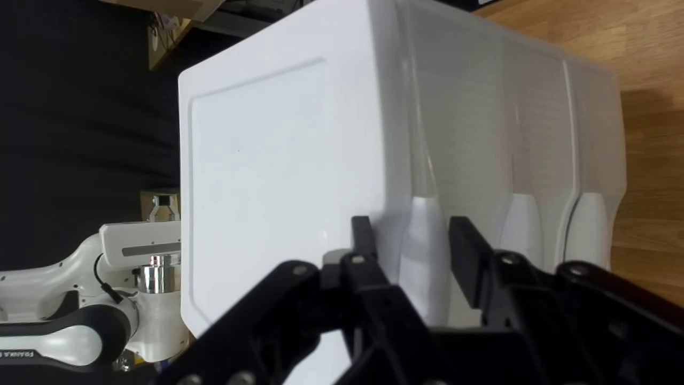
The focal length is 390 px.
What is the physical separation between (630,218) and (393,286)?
1.093ft

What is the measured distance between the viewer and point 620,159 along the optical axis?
12.05 inches

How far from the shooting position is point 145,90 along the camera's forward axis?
1790 millimetres

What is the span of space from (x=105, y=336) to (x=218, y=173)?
0.45 m

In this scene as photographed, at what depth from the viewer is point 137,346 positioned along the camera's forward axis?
0.71 metres

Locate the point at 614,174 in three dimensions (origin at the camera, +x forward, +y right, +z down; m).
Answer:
(0.298, 0.207, -0.015)

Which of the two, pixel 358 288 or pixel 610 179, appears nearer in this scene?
pixel 358 288

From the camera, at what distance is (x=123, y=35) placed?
175.0 cm

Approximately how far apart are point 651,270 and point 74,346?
74.5cm

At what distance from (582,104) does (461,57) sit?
0.12 metres

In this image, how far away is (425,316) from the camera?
17.6 centimetres

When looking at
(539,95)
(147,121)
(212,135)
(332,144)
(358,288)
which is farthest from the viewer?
(147,121)

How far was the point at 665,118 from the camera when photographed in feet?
1.04

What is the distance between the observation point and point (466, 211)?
0.640ft

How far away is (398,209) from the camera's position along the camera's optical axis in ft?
0.57

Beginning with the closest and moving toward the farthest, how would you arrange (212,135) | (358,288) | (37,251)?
(358,288) < (212,135) < (37,251)

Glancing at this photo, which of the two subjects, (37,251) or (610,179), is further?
(37,251)

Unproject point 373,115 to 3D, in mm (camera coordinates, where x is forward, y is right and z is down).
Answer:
(178, 14, -36)

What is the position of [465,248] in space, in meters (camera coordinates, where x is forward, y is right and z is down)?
(0.151, 0.048, 0.021)

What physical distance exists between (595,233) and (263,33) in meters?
0.26

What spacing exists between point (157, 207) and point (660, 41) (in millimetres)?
731

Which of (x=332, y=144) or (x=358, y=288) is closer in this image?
(x=358, y=288)

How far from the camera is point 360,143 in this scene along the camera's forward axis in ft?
0.61
